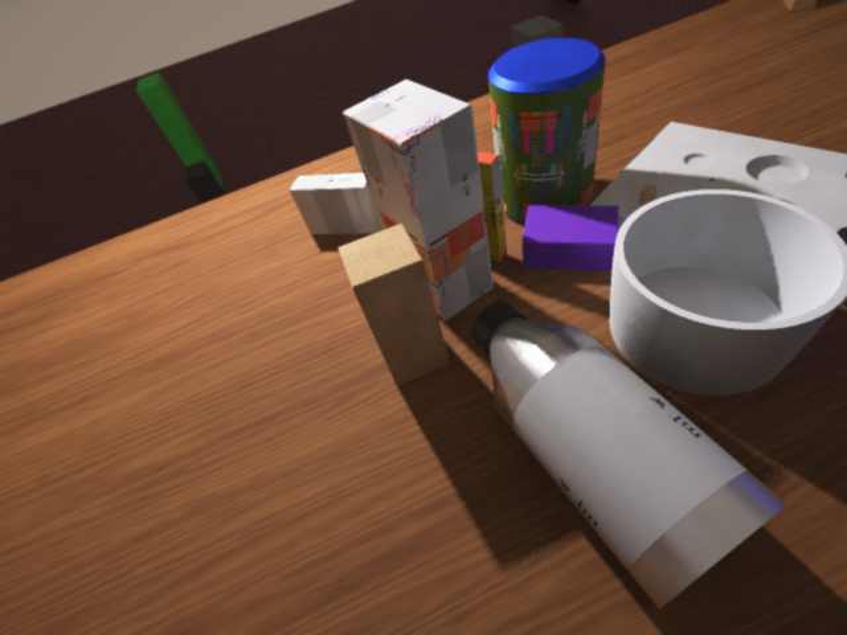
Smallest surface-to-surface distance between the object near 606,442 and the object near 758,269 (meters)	0.02
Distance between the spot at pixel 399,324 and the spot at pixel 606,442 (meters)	0.12
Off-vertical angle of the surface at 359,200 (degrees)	0
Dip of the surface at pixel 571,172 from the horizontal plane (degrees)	90
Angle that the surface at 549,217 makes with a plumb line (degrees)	90
